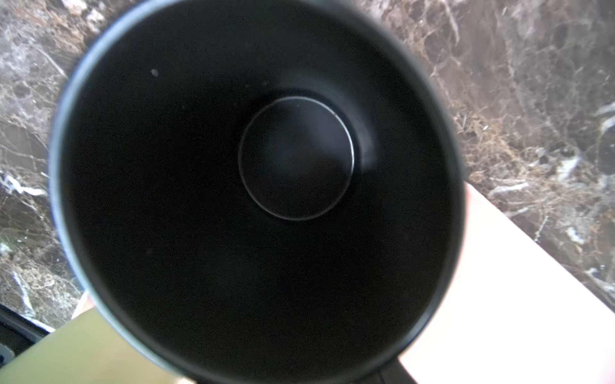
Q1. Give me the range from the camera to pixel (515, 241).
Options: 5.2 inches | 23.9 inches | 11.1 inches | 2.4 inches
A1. 5.2 inches

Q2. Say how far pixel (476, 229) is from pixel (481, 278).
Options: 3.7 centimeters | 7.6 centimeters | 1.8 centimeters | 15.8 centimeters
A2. 3.7 centimeters

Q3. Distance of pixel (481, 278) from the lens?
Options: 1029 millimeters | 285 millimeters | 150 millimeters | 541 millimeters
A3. 150 millimeters

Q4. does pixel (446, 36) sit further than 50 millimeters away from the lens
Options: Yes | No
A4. Yes

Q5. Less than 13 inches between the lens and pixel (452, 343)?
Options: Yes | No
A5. Yes

